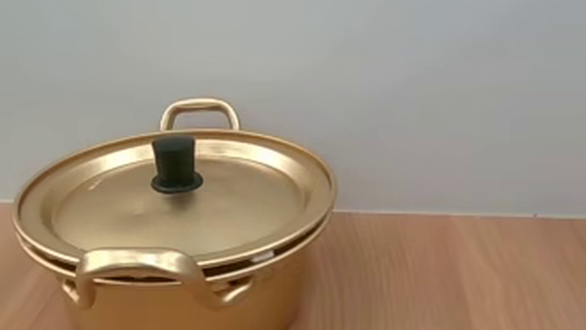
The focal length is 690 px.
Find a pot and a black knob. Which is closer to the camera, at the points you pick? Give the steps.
Pot: at (172, 237), depth ≈ 32.2 cm
Black knob: at (175, 172), depth ≈ 36.1 cm
Compare the depths: 32.2 < 36.1
Closer: pot
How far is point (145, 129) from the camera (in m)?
0.491
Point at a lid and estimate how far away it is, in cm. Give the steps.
Pixel: (219, 195)
Edge pixels: (35, 178), (335, 187)
Size in the image = √((335 − 35)² + (187 − 178)²) = 300 px
Real size ≈ 16.4 cm
Depth = focal length × real size / size in the image = 690 × 16.4 / 300 = 37.7 cm
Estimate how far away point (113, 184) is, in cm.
37.9
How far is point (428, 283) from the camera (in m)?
0.425
